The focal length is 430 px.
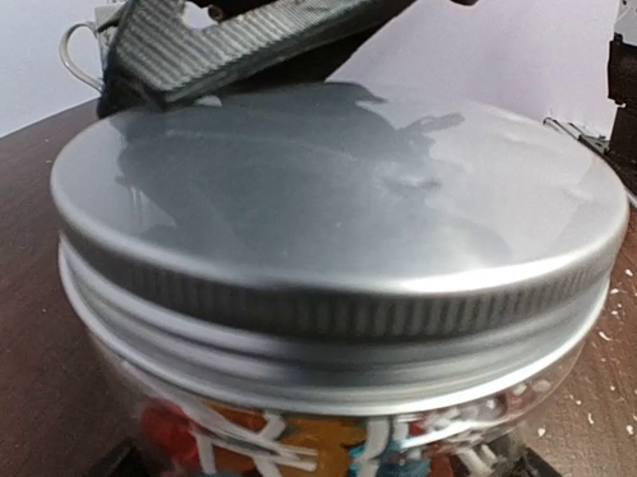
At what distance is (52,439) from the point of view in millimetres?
116

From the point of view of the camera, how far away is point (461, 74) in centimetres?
59.4

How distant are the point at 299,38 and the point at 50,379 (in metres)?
0.15

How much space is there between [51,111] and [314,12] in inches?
24.85

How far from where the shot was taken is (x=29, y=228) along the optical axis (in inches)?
9.34

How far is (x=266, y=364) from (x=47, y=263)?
0.22 meters

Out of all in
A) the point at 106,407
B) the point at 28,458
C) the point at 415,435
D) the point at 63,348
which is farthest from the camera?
the point at 63,348

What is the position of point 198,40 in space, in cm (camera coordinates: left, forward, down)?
(2.1, 6.9, -3.5)

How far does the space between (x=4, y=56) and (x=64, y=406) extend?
0.53 meters

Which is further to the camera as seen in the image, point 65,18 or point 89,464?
point 65,18

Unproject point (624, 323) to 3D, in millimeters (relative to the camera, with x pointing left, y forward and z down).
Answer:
(-158, 180, 44)

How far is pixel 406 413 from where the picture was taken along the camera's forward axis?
4.6cm

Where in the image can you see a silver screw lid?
[345, 188]

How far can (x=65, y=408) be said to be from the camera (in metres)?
0.13

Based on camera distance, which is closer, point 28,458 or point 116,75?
point 116,75

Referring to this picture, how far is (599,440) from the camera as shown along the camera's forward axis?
123mm

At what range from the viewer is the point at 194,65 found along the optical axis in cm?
6.8

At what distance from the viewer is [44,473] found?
0.341ft
